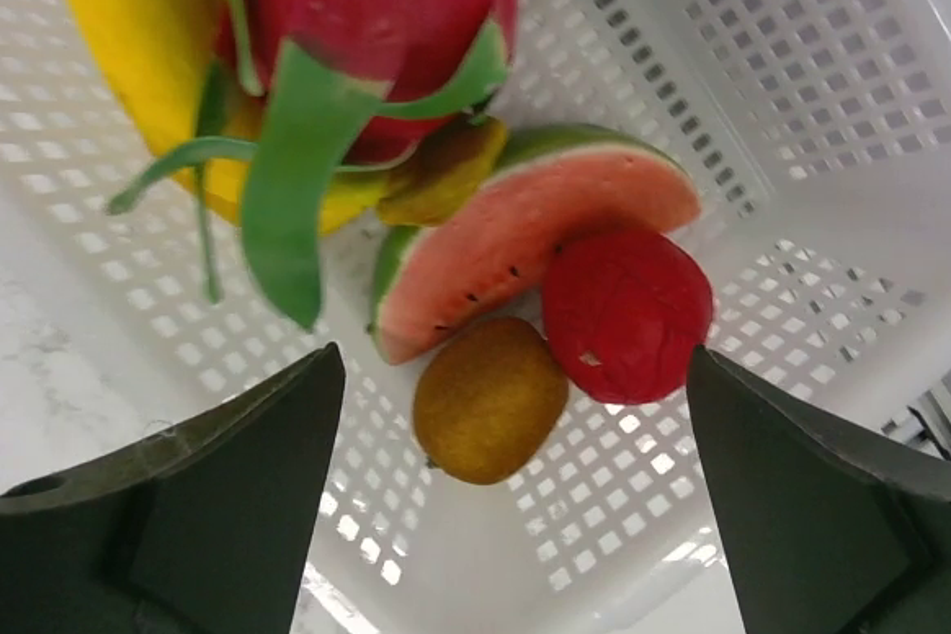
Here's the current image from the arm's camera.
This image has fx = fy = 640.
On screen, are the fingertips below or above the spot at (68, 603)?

above

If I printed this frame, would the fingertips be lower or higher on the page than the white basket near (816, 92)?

lower

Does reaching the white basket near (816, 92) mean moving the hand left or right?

right

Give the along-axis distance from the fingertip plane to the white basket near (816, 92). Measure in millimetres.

~134 millimetres

